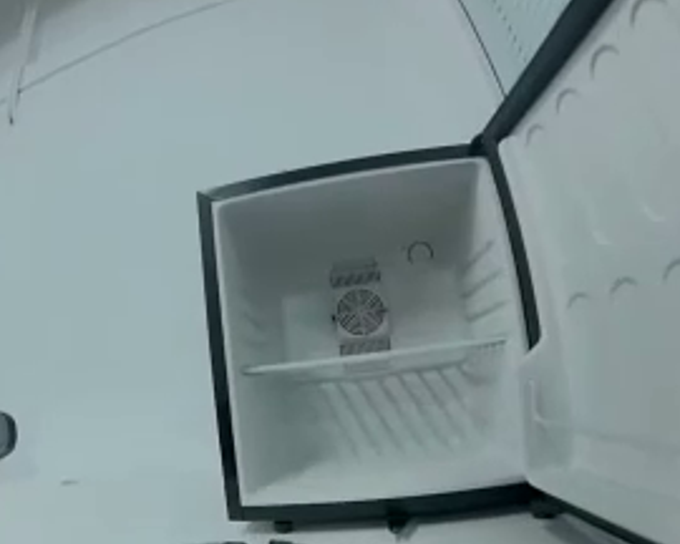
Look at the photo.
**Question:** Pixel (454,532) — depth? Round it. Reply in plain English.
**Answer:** Pixel (454,532) sits 0.39 meters from the camera.

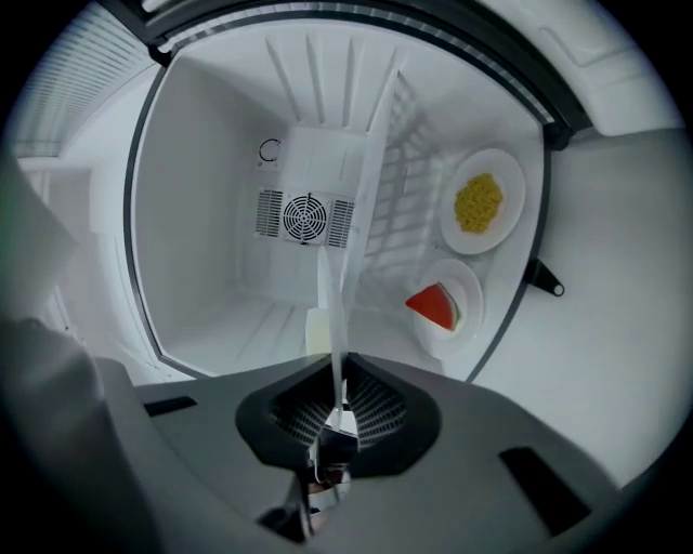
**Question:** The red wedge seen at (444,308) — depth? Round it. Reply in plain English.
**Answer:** The red wedge seen at (444,308) sits 0.20 meters from the camera.

